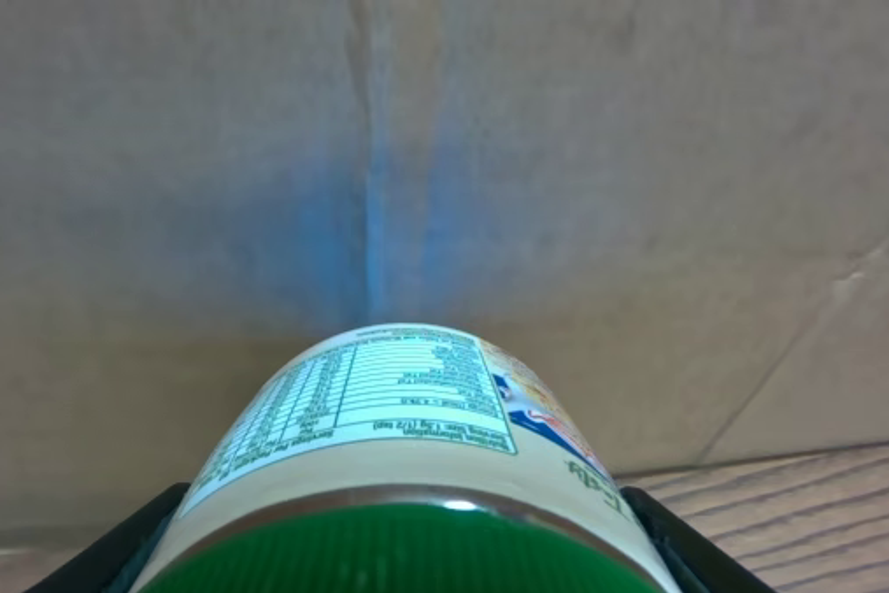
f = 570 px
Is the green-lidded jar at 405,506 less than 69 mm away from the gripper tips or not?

yes

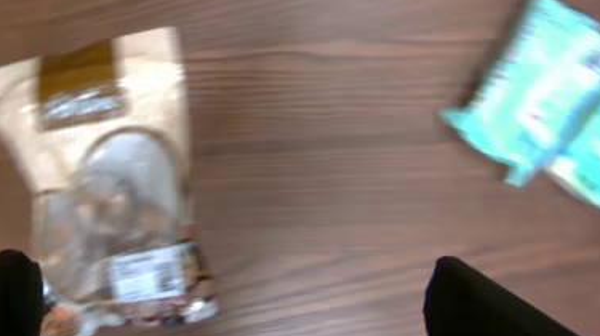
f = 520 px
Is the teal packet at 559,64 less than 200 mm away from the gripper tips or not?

no

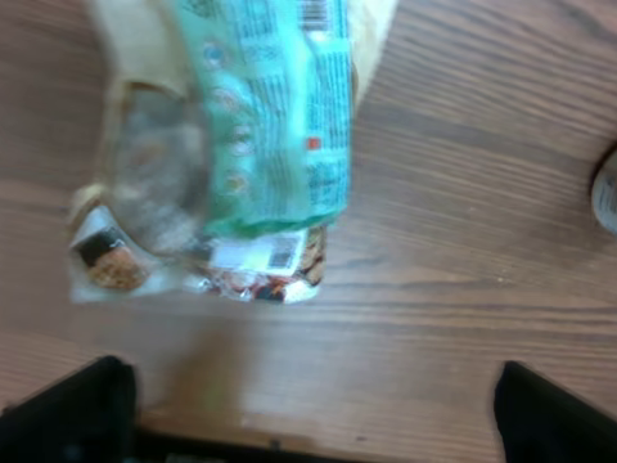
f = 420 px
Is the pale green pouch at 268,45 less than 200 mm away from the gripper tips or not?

yes

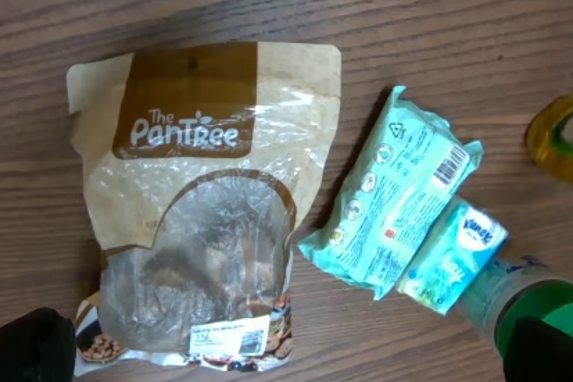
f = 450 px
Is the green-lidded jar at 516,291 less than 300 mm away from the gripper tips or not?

yes

